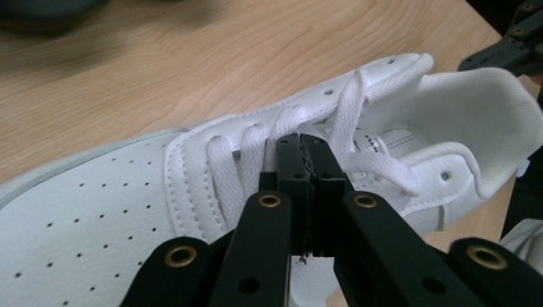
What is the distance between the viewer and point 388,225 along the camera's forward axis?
0.209 feet

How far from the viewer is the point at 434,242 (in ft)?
0.74

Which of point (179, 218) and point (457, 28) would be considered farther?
point (457, 28)

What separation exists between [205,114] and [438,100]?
13.5 centimetres

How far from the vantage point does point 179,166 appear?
0.14 metres

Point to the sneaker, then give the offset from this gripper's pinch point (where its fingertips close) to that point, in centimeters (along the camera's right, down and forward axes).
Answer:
(128, 192), offset (-8.3, 1.8, 3.1)

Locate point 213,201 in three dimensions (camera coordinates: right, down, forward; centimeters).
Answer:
(-2.7, 2.2, 12.7)

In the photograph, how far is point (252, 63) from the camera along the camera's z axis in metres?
0.22

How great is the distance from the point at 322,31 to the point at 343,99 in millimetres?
193

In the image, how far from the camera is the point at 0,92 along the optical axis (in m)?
0.14

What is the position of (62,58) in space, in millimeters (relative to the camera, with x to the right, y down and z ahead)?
(-125, -57, 164)

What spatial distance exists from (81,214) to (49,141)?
0.160 feet

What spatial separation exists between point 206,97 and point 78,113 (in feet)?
0.25

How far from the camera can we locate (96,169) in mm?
141

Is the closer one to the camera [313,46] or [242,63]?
[242,63]

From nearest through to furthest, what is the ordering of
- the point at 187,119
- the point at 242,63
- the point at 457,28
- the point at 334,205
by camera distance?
the point at 334,205, the point at 187,119, the point at 242,63, the point at 457,28

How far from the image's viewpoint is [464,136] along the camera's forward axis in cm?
13.3

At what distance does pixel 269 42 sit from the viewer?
0.773ft
